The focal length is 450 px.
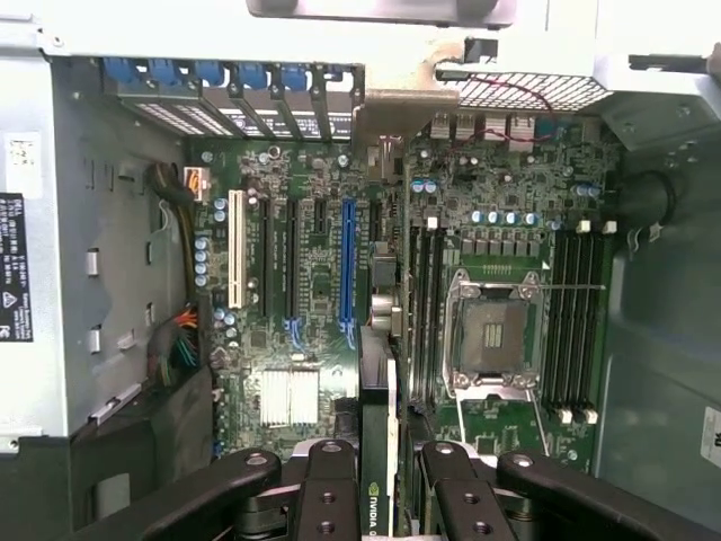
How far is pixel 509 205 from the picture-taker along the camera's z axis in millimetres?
336

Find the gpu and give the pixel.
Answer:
[391,418]

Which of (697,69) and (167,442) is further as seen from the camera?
(167,442)

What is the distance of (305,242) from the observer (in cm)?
33.5

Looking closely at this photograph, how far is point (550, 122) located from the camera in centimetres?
31.2

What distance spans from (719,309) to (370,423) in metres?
0.226

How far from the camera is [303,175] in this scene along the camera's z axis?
330 millimetres

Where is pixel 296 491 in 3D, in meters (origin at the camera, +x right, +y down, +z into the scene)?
(-0.014, 0.047, 0.096)

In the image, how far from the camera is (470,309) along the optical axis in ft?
1.124

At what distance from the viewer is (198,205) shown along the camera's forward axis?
32.9 cm

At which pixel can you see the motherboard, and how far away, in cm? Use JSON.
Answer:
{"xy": [305, 339], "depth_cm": 34.3}

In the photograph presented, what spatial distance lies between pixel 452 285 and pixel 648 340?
13.9 centimetres

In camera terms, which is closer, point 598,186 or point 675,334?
point 675,334

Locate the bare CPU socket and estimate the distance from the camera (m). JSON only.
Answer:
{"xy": [492, 339], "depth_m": 0.346}

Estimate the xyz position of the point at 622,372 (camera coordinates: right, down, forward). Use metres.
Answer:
(0.197, 0.073, 0.330)

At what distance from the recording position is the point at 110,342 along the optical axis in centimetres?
23.3

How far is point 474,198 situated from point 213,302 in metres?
0.213

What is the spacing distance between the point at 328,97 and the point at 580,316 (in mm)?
254

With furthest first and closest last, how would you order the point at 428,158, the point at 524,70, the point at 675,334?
the point at 428,158 → the point at 675,334 → the point at 524,70

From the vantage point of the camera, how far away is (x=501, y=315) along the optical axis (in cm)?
34.4
